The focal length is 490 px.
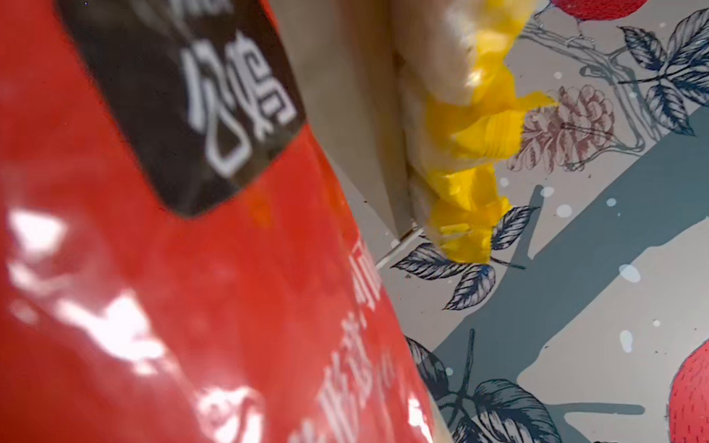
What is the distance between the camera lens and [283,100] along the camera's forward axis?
7.0cm

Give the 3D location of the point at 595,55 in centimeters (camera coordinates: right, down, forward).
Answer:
(31.8, -20.2, 68.0)

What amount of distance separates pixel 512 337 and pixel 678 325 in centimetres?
18.5

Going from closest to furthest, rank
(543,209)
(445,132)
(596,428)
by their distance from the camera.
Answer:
1. (445,132)
2. (596,428)
3. (543,209)

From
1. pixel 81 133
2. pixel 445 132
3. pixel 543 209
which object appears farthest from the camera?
pixel 543 209

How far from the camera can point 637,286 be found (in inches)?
23.02

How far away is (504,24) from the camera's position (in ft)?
0.313

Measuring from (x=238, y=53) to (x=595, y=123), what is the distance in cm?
67.8

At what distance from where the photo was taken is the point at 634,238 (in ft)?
1.970

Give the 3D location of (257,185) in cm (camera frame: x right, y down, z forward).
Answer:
(-1.2, -0.4, 6.2)

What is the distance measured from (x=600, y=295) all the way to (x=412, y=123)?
0.535 m

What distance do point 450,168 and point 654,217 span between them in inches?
21.79

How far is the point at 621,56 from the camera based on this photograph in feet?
2.200

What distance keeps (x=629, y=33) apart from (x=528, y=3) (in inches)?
27.43

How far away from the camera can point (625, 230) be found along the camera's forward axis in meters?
0.605

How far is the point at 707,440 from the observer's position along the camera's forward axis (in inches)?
20.71

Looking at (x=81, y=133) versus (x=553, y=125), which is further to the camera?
(x=553, y=125)

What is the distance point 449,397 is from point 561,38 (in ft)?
1.566

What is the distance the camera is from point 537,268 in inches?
24.26

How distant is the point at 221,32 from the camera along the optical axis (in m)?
0.062

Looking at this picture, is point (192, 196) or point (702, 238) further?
point (702, 238)

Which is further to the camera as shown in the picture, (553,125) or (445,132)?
(553,125)

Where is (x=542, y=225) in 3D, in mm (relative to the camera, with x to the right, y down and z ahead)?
(239, 8, 630)
